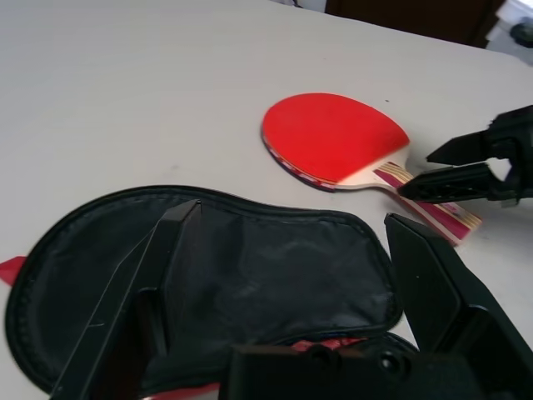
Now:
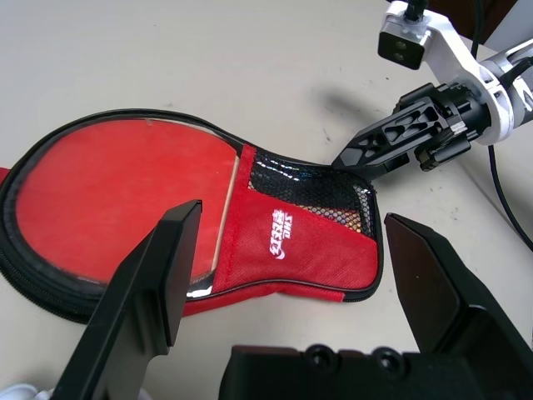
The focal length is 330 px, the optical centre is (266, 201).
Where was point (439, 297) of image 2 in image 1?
on the gripper
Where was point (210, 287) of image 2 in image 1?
hidden
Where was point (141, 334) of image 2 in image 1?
on the gripper
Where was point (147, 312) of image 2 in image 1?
on the gripper
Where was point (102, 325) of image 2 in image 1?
on the gripper
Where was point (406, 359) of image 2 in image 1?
on the gripper
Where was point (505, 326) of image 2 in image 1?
on the gripper
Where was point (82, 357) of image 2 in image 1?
on the gripper
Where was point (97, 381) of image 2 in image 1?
on the gripper
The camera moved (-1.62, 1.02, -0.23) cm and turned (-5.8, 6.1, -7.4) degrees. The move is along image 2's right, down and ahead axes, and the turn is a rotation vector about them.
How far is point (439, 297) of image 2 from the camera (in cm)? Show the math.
In image 1: it moves with the camera, so can't triangulate
Depth by eye ≈ 8.7 cm
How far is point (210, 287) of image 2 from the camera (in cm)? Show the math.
In image 1: hidden, so can't triangulate
Depth by eye ≈ 20.2 cm
